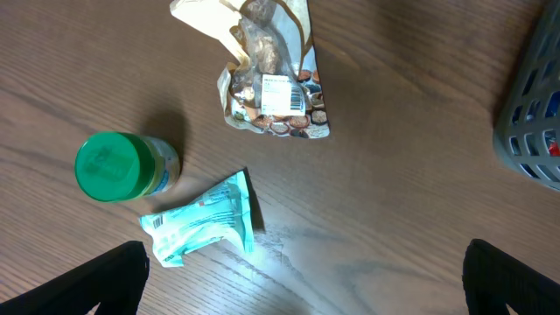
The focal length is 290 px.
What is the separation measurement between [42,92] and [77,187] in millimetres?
131

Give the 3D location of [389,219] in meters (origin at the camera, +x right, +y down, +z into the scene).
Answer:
(0.118, 0.067, 0.310)

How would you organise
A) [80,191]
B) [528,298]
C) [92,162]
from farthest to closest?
1. [80,191]
2. [92,162]
3. [528,298]

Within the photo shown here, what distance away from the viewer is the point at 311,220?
0.318 m

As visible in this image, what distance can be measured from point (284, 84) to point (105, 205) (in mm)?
261

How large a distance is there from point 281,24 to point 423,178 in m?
0.228

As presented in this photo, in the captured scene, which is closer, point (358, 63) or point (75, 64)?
point (358, 63)

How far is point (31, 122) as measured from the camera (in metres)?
0.357

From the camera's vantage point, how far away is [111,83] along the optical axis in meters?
0.347

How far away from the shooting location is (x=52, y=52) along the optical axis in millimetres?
356

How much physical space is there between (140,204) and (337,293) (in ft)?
0.825

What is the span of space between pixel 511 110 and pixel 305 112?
0.200 meters

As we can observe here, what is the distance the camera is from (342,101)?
0.319m

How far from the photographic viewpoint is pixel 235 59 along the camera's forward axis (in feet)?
1.091

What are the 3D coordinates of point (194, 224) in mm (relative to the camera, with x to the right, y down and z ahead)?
(-88, 67, 285)

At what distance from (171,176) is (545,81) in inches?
14.14

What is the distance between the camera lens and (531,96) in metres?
0.246

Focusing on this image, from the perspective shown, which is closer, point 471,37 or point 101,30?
point 471,37

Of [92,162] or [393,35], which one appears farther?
[393,35]

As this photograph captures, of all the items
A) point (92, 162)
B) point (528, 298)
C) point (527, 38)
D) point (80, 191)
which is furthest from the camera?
point (80, 191)

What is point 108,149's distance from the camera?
25.7 centimetres

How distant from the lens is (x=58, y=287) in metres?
0.063

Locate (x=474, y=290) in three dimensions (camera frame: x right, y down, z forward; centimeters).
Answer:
(5.8, 4.0, 8.5)
